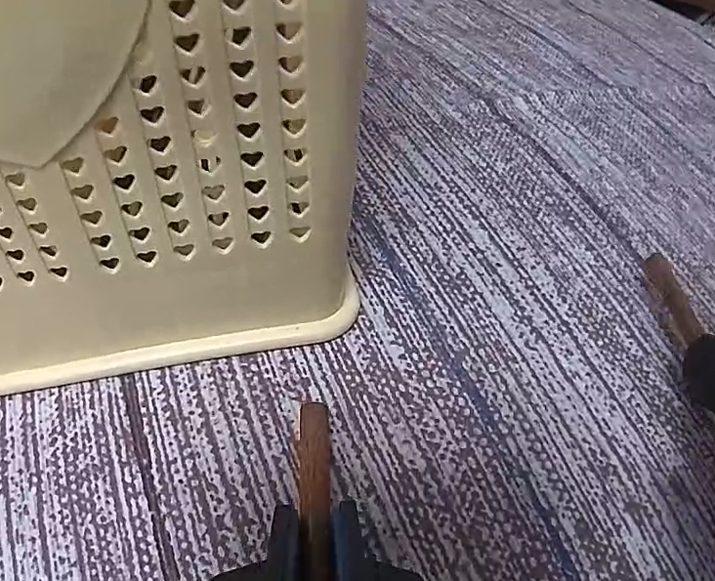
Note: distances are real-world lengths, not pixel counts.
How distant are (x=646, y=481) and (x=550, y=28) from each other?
0.299 meters

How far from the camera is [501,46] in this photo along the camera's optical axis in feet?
1.026

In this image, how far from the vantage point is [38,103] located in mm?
94

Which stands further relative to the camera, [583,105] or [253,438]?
[583,105]

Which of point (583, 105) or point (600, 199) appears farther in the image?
point (583, 105)

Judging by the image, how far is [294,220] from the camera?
0.134 metres

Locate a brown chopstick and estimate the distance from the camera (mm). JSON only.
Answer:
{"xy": [314, 454], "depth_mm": 131}

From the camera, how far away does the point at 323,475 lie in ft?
0.417

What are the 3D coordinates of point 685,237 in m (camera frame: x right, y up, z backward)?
(0.124, 0.023, -0.202)

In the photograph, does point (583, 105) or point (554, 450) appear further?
point (583, 105)

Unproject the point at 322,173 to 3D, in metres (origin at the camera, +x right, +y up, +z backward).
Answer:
(-0.007, 0.025, -0.126)

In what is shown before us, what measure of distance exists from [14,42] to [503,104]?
21.5 centimetres

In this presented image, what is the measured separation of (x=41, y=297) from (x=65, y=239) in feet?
0.068

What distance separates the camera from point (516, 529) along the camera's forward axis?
0.127 m

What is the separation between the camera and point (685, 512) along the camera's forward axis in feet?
0.422

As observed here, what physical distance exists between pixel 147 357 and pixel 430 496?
82 millimetres

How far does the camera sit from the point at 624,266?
189 millimetres

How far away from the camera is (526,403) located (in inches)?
5.93
